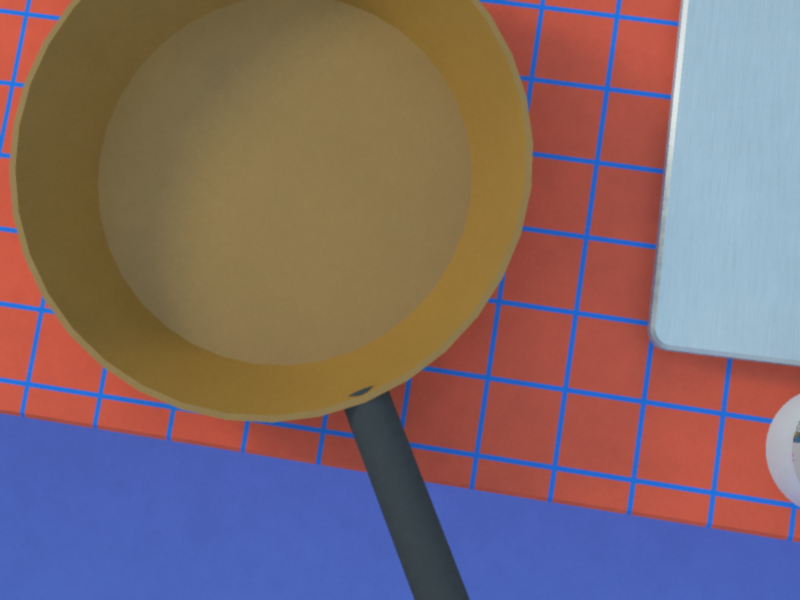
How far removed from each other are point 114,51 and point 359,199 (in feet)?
0.46

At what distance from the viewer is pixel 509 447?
1.624 feet

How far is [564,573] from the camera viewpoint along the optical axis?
108.3cm

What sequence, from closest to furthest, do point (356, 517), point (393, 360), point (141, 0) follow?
point (393, 360)
point (141, 0)
point (356, 517)

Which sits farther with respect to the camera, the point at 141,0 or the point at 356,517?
the point at 356,517

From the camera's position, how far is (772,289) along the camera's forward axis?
482 mm

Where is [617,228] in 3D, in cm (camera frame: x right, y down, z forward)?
(10.5, -3.5, 50.3)

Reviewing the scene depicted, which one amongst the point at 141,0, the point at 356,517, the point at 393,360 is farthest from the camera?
the point at 356,517

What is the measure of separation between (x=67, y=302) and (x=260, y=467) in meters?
0.66

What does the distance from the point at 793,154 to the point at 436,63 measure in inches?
6.89

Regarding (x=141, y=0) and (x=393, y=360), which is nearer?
(x=393, y=360)

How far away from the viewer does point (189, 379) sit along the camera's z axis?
1.572 feet

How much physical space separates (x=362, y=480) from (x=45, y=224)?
2.205 feet

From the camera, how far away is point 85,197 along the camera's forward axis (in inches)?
20.10

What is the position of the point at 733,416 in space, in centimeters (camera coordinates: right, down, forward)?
(15.7, 5.5, 49.0)

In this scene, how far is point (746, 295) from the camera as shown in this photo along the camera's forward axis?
18.99 inches

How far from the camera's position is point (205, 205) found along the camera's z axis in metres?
0.51

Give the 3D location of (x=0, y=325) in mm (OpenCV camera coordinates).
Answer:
(-199, 13, 518)

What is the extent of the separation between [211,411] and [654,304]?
209 millimetres

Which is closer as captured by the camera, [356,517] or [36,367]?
[36,367]

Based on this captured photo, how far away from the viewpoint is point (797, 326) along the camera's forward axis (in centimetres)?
47.9

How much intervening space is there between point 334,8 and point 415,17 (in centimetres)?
4.4

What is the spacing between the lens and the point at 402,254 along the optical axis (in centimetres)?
50.4
